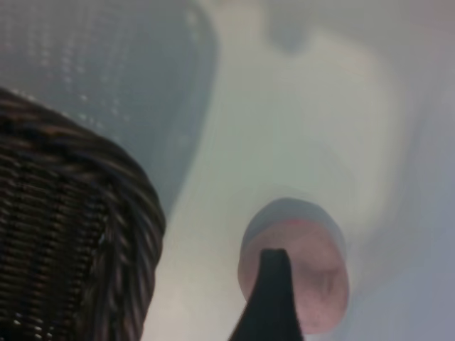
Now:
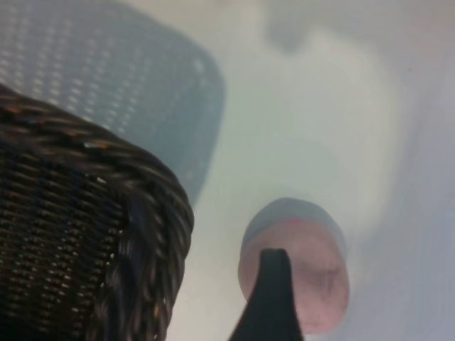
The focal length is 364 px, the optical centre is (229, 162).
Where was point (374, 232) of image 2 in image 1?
[373, 232]
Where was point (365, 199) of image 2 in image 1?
[364, 199]
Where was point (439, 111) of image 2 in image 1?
[438, 111]
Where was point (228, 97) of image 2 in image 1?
[228, 97]
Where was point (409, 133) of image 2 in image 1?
[409, 133]
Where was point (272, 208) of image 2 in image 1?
[272, 208]
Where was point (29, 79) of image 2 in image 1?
[27, 78]
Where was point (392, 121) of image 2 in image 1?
[392, 121]
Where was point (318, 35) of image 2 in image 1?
[318, 34]
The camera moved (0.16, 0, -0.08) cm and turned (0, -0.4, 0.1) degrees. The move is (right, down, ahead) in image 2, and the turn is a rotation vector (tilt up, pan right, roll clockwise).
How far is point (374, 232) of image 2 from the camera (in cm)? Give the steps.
Same point in image 1: (373, 232)
Lens distortion: small
Corrected for the turn = (373, 232) rotated by (0, 0.4, -0.1) degrees = (376, 232)
Parallax in x = 376 - 374 = 2 px, too small to triangulate
Depth by eye ≈ 24.2 cm
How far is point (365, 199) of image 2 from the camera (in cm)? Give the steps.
Same point in image 1: (364, 199)
Lens distortion: small
Corrected for the turn = (364, 199) rotated by (0, 0.4, -0.1) degrees = (367, 199)
Parallax in x = 367 - 365 = 2 px, too small to triangulate
Depth by eye ≈ 24.1 cm
